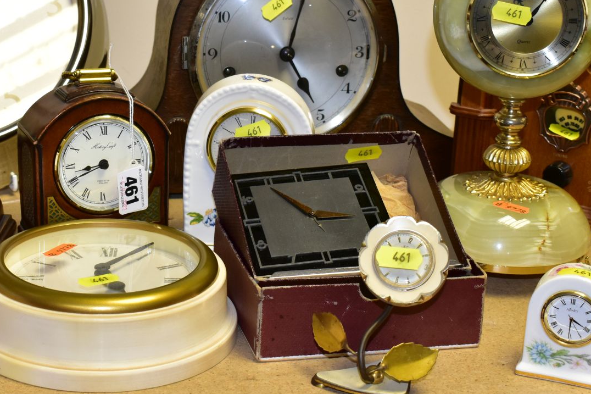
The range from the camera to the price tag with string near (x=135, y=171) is 94.5 cm.
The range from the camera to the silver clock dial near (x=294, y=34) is 103.2 cm.
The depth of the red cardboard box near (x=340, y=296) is 83.5 cm.
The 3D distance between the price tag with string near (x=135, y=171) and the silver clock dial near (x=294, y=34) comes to 17.8 cm.
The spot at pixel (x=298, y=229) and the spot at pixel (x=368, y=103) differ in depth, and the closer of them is the spot at pixel (x=298, y=229).
